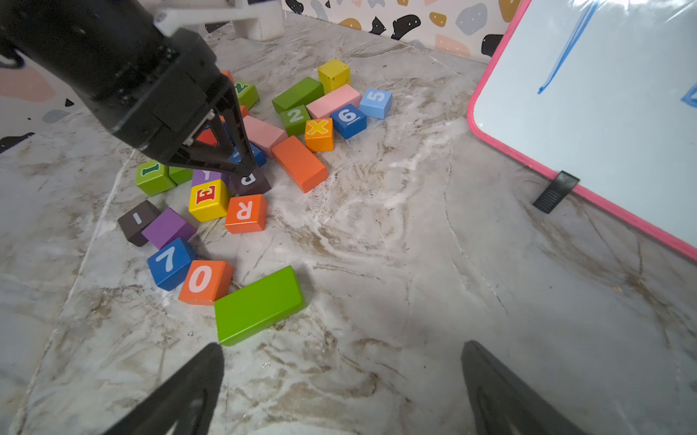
Listing them left to right as the camera sees them, which should I name first, the blue cube at pixel x=349, y=118 or the orange block at pixel x=207, y=284? the orange block
In top-left-origin pixel coordinates, is the y of the blue cube at pixel x=349, y=118 minus the y of the orange block at pixel x=207, y=284 positive or negative? negative
If the orange block at pixel x=207, y=284 swapped spots with whatever lies at the centre of the frame, would the orange block at pixel x=207, y=284 head right or left? right
